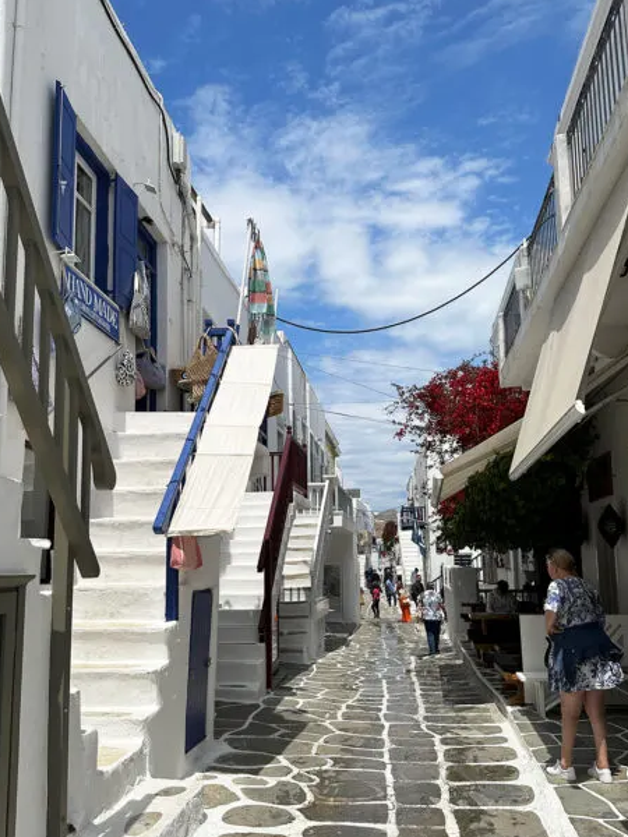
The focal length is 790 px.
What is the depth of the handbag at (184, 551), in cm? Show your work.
Edge pixels: (185, 536), (185, 571)
Actual span ≈ 28.8 cm
Apparent span = 571 − 536 = 35 px
Depth = focal length × actual span / apparent span = 790 × 28.8 / 35 = 650.1 cm
